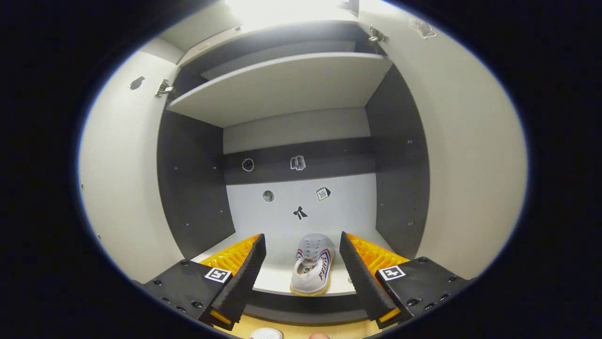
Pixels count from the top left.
Depth-wise, which is further back, the spot at pixel (278, 198) or the spot at pixel (197, 116)? -> The spot at pixel (278, 198)
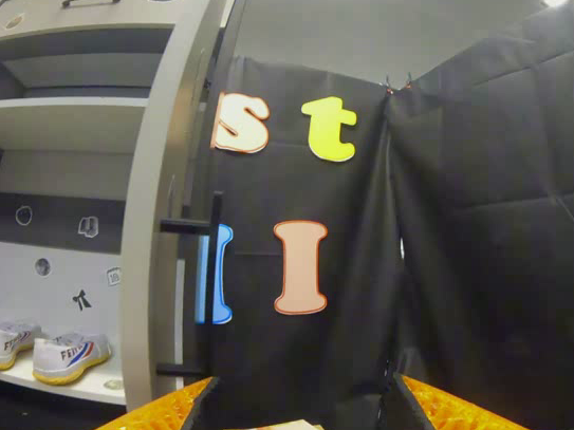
Depth-wise, which is further back, the spot at pixel (378, 66) or the spot at pixel (288, 332)? -> The spot at pixel (378, 66)
